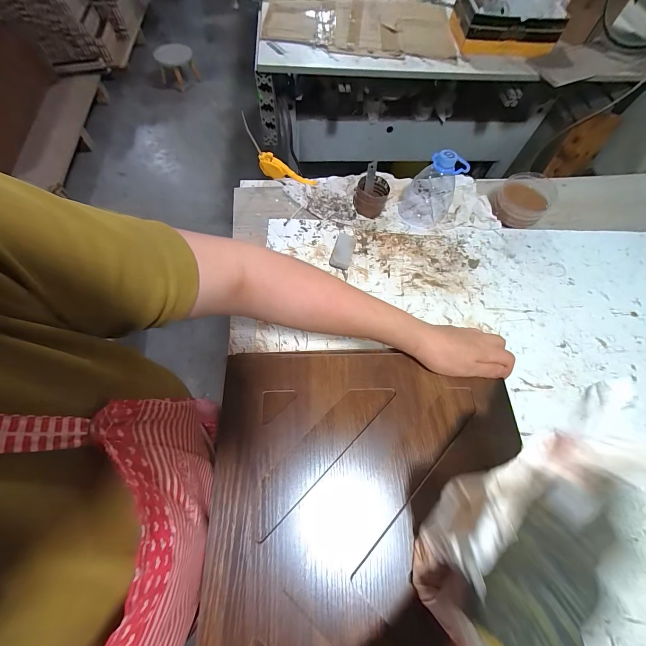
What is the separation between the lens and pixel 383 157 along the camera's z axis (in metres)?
1.613

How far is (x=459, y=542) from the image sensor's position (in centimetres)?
21.0

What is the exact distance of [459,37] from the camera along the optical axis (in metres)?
1.023

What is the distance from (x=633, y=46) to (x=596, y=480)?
5.237ft

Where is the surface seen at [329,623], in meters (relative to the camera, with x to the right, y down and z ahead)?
(0.005, 0.257, 0.248)

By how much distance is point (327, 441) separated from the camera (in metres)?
0.313

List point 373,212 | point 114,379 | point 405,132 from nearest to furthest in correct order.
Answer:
point 114,379 → point 373,212 → point 405,132

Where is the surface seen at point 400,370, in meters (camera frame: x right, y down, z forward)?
(0.093, 0.056, 0.346)

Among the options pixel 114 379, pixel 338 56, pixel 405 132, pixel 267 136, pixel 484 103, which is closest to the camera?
pixel 114 379

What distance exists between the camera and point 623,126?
42.95 inches

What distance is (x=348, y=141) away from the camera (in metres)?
1.523

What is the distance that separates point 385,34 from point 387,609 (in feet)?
5.057

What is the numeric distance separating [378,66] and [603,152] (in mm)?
977

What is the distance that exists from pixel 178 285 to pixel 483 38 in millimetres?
1318

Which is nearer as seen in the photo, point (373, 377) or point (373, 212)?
point (373, 377)

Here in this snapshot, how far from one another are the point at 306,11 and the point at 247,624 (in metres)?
1.681

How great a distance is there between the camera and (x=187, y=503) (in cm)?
22.2

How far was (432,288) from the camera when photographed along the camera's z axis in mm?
547

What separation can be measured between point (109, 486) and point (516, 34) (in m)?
1.501

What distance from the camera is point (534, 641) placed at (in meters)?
0.180

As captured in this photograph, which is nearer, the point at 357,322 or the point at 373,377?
the point at 357,322

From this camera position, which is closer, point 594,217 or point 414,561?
point 414,561

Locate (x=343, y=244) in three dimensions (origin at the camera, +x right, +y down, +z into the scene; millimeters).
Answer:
(40, -154, 566)
